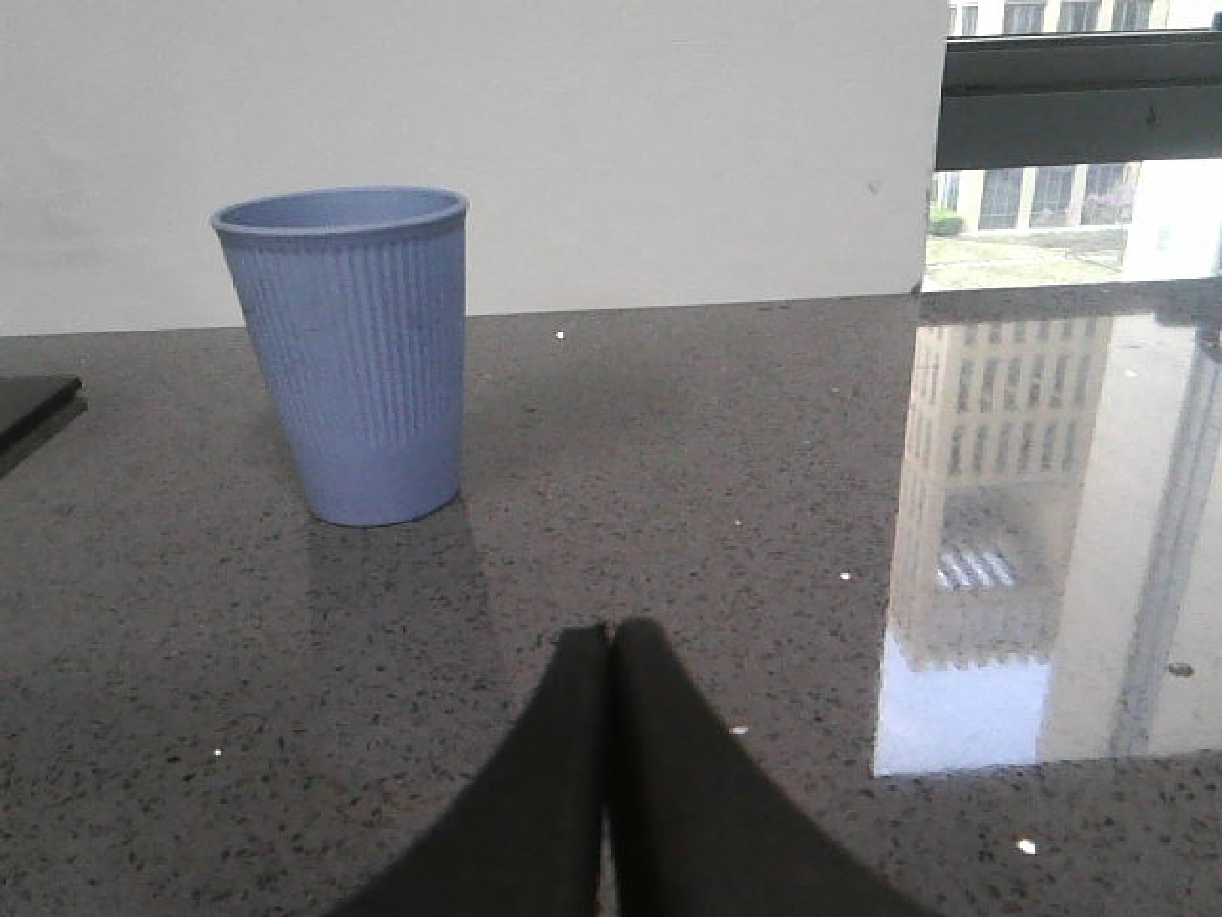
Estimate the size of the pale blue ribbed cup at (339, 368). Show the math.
Real size ≈ 12.2 cm
Opposite edges: (339, 190), (339, 524)
Size in pixels = 524 - 190 = 334 px
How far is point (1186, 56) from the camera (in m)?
0.834
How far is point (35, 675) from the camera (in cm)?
26.0
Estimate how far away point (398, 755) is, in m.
0.226
